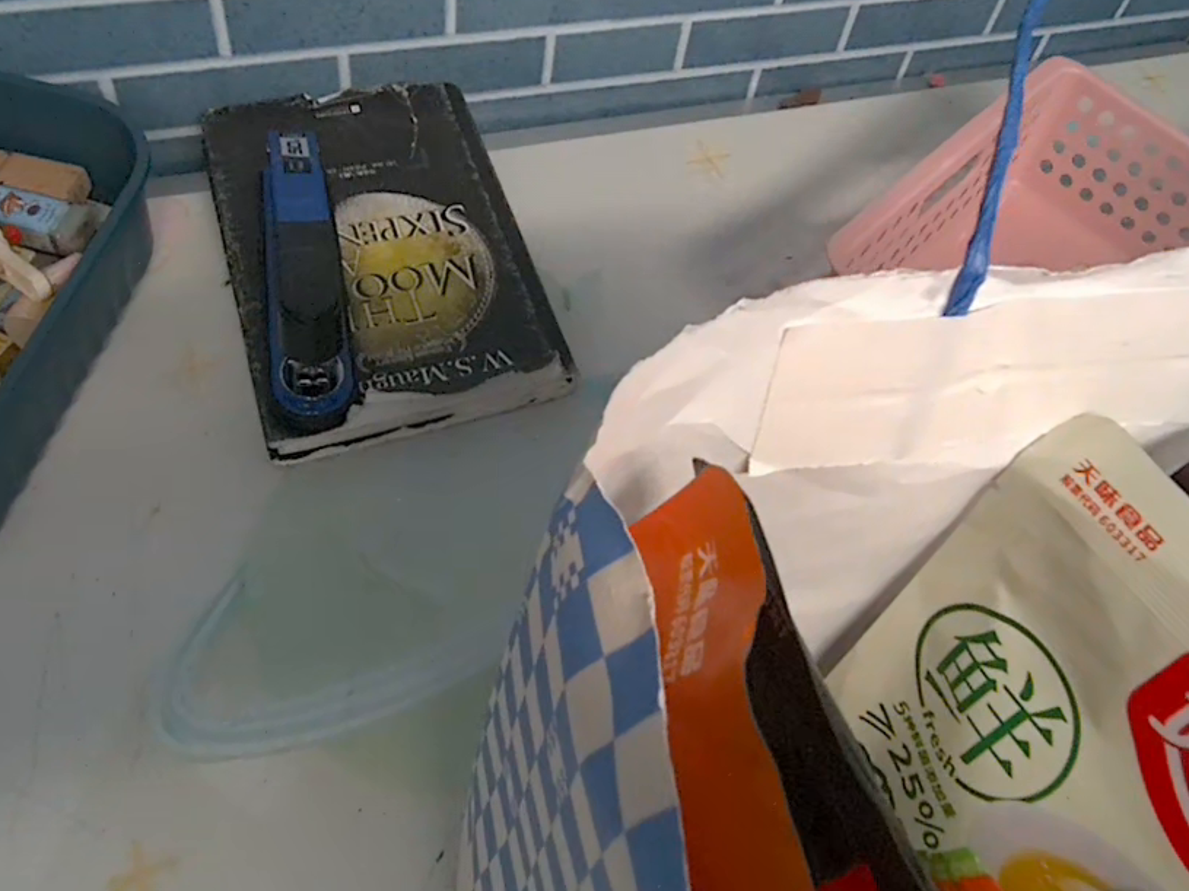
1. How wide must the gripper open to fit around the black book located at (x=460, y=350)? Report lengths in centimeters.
14.5
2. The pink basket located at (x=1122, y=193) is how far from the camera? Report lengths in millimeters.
571
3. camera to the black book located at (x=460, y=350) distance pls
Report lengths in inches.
18.8
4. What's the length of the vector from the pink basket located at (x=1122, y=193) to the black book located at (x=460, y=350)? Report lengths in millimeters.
393
